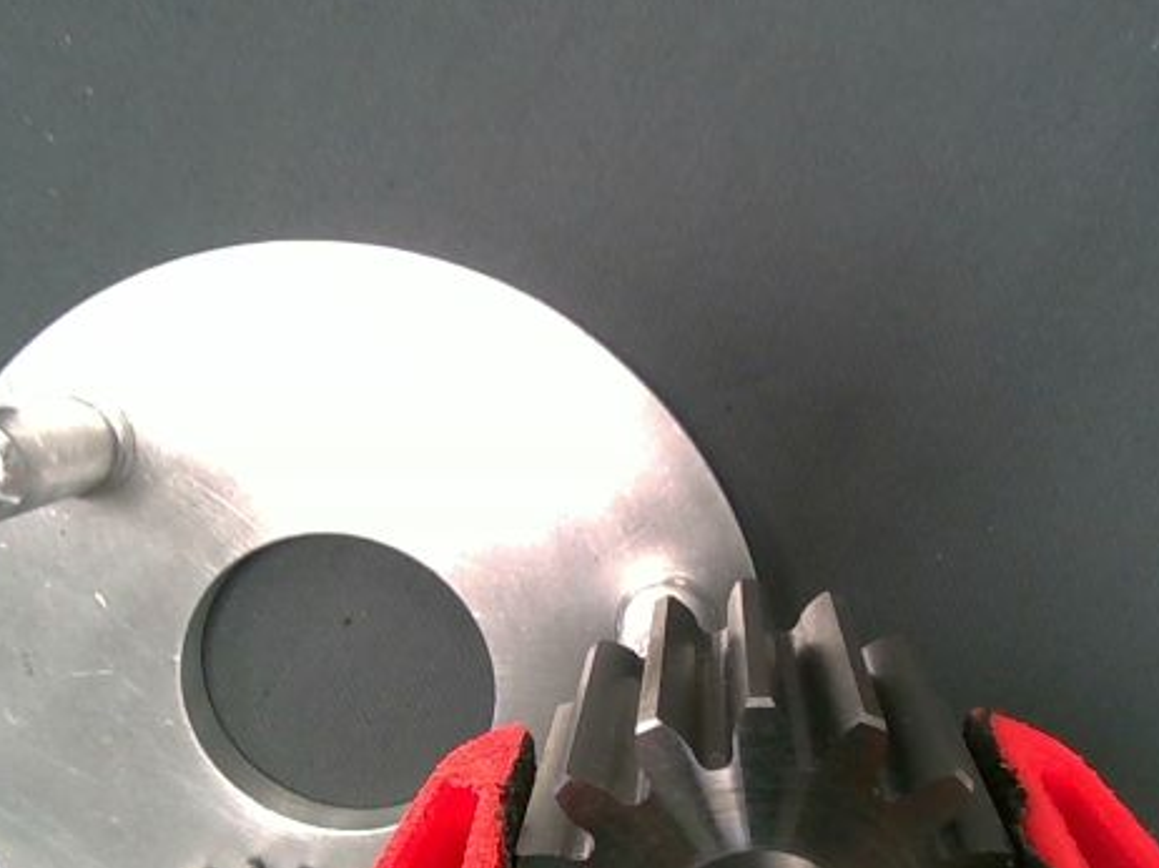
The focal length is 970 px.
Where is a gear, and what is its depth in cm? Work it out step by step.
Pixel: (781, 809)
Opposite edges: (568, 844), (1007, 844)
Size in the image = 1007 - 568 = 439 px
Actual size ≈ 3.5 cm
Distance from the camera = focal length × actual size / size in the image = 970 × 3.5 / 439 = 7.7 cm
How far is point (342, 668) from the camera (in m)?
0.156
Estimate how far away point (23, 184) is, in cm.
14.1
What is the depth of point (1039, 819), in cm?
7.6
